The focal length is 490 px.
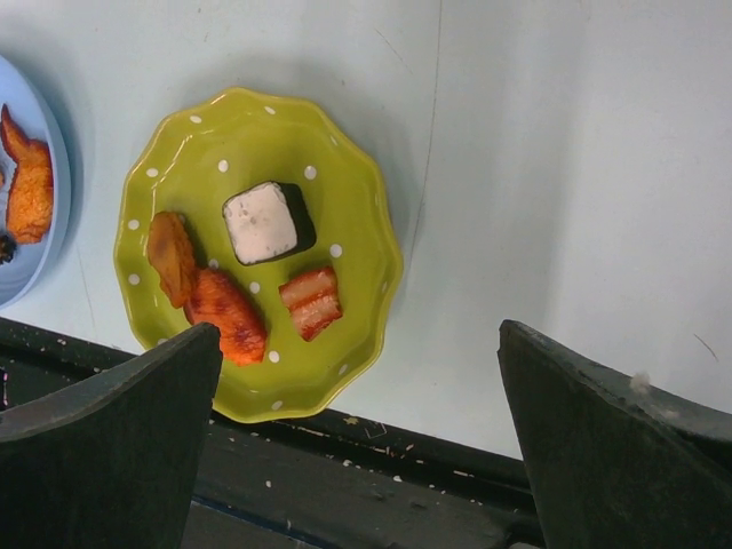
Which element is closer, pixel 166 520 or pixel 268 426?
pixel 166 520

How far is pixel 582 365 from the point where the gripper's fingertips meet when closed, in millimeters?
65

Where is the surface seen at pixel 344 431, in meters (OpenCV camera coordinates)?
(-0.014, 0.099, 0.311)

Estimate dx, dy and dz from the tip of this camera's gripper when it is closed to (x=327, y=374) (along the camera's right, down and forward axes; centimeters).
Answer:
(-2.0, 4.0, 13.7)

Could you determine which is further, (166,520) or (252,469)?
(252,469)

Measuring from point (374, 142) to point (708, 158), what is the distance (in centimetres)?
16.0

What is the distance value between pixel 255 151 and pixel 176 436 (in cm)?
21.2

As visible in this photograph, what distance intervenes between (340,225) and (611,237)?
139mm

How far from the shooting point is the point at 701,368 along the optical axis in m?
0.230

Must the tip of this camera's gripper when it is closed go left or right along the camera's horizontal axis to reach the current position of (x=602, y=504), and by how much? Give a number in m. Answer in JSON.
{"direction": "right", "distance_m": 0.044}

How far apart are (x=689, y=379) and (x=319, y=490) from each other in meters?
0.215

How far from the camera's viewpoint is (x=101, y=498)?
0.266 ft

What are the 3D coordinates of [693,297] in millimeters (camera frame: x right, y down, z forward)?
(152, 11, 229)

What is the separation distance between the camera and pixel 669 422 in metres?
0.075

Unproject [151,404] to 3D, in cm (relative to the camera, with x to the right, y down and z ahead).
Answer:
(-4.4, 2.7, 10.0)

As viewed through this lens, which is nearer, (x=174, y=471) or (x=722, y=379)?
(x=174, y=471)

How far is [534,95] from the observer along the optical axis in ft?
0.800

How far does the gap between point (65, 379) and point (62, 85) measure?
8.77 inches

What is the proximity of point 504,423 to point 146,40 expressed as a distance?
32.9 cm

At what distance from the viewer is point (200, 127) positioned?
29.7cm

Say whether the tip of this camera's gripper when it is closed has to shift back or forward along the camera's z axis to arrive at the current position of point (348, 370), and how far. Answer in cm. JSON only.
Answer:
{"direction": "forward", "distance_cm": 12.4}

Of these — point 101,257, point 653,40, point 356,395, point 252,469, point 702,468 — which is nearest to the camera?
point 702,468

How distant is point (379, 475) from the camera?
11.55 inches

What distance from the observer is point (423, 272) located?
0.895ft

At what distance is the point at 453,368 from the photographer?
27.2cm

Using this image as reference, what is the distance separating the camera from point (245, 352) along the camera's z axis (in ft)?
0.941

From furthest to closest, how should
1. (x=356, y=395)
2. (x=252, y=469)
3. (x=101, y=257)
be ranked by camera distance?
(x=101, y=257), (x=252, y=469), (x=356, y=395)
